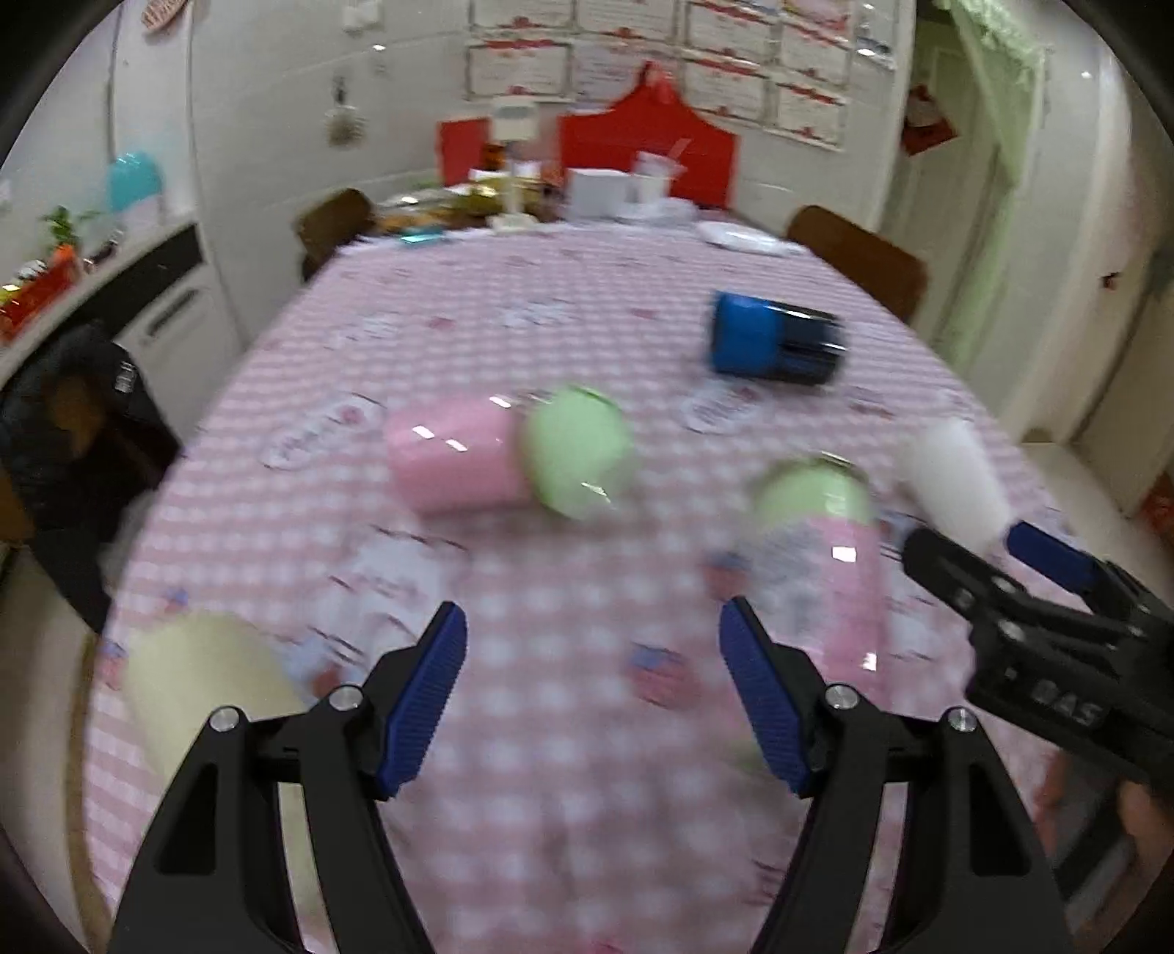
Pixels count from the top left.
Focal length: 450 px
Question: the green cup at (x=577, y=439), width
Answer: 5.5 centimetres.

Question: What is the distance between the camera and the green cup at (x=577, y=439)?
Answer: 21.3 centimetres.

